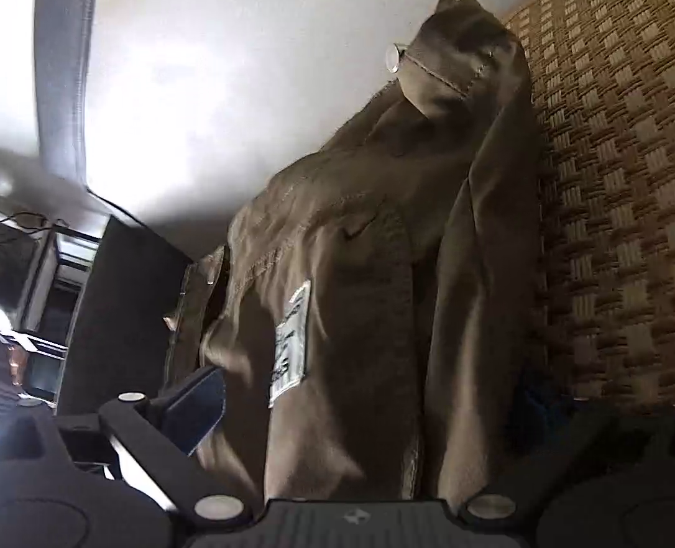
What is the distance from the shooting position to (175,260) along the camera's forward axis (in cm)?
84.7

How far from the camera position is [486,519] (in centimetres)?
5.5

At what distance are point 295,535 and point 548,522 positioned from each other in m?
0.03

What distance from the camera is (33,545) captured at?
1.70 inches

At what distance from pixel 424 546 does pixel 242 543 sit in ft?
0.08

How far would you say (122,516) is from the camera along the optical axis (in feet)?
0.17

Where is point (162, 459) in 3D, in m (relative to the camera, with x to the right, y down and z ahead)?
(-0.031, 0.032, 0.072)

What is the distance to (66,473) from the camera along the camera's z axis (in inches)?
2.34

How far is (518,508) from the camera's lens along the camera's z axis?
0.186 ft

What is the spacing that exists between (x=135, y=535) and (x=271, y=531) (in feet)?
0.06

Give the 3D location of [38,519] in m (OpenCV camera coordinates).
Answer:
(-0.043, 0.034, 0.048)

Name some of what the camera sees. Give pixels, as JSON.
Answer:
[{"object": "white label", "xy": [289, 343]}]

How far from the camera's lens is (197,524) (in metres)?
0.06

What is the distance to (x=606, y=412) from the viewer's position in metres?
0.08
